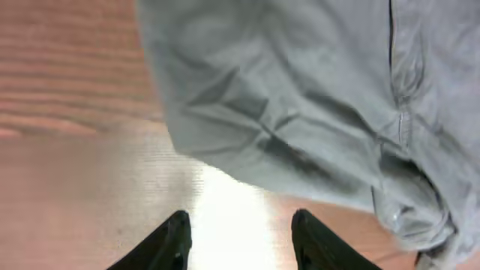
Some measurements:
Looking down the gripper's axis, the fingertips are behind the grey cloth located at (301, 89) by 158mm.
Horizontally, the grey cloth located at (301, 89) is offset from the gripper to the right.
